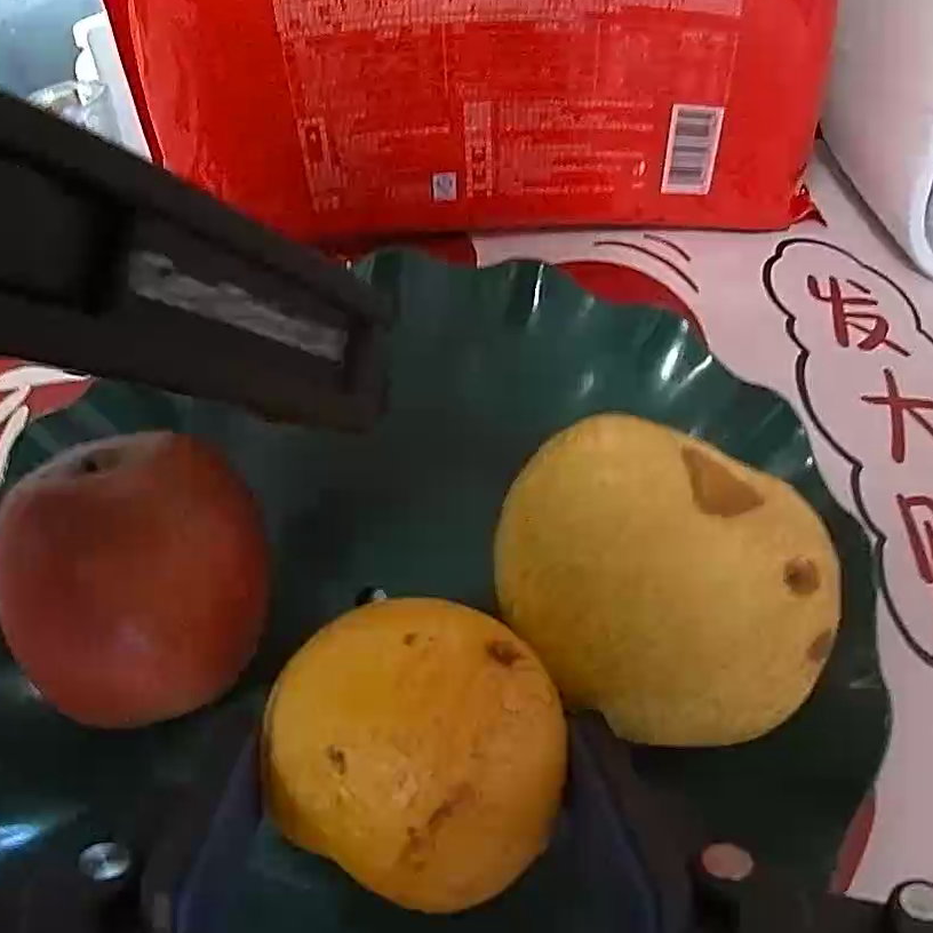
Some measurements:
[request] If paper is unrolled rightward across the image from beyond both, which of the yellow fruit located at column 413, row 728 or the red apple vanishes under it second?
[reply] the yellow fruit
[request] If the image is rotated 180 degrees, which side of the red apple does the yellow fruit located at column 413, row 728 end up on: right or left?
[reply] left
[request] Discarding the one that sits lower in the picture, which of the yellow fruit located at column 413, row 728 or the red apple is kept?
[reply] the red apple
